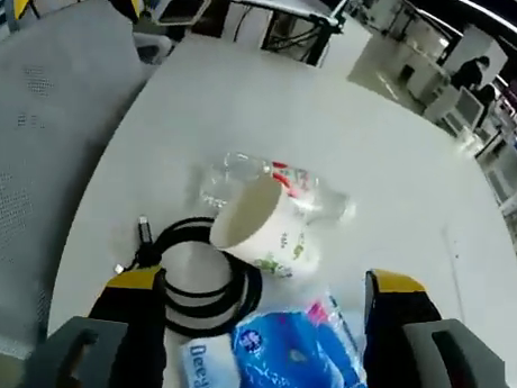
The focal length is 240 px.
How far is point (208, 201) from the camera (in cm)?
24.9
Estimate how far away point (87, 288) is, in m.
0.149
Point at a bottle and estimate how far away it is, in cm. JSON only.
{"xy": [317, 200], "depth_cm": 23.7}
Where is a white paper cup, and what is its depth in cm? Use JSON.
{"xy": [260, 226], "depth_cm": 15.8}
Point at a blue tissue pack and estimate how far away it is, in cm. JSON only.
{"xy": [286, 372], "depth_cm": 14.1}
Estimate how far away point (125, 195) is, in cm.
22.0
